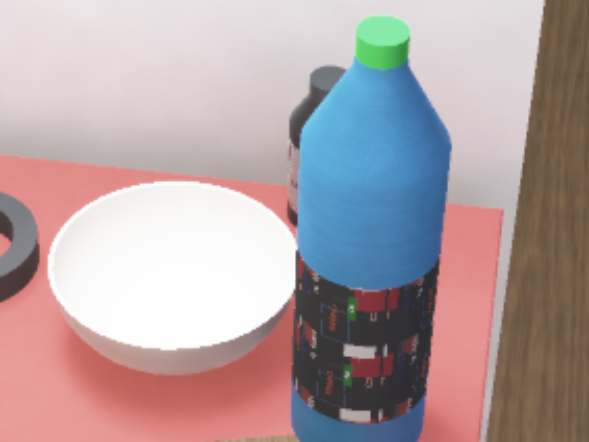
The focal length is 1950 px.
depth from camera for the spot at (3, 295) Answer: 1378 millimetres
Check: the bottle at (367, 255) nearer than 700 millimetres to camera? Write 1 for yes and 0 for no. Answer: 0
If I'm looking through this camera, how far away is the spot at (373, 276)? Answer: 1164 millimetres
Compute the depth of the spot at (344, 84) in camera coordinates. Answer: 1122 millimetres
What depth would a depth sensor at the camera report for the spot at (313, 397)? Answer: 1247 millimetres
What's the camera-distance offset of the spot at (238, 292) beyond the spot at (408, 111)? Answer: 264 millimetres
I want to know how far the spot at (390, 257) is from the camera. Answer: 1155 millimetres
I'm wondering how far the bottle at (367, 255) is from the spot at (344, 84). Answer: 104 millimetres
